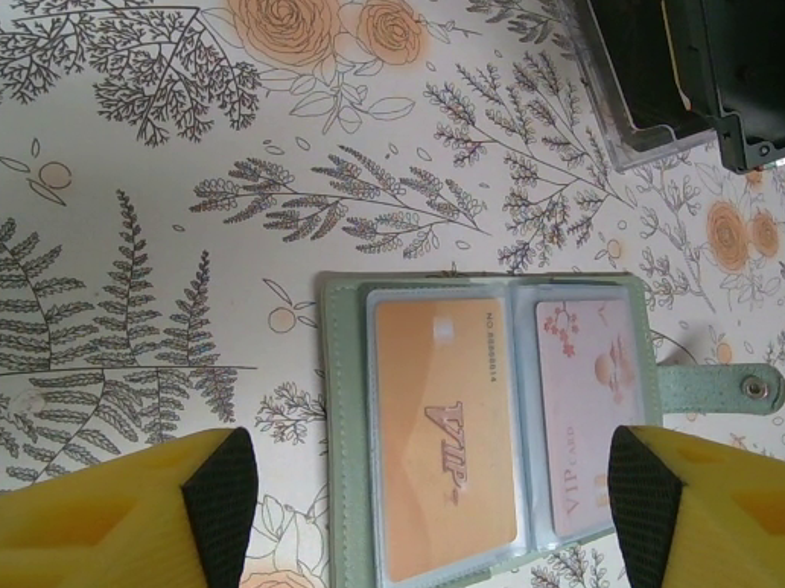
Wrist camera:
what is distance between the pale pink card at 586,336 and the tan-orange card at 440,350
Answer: The actual distance between the pale pink card at 586,336 and the tan-orange card at 440,350 is close to 7.2 centimetres.
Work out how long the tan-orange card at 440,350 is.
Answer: The maximum extent of the tan-orange card at 440,350 is roughly 8.6 centimetres.
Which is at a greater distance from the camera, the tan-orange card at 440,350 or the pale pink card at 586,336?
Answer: Between the tan-orange card at 440,350 and the pale pink card at 586,336, the one lying at greater depth is the pale pink card.
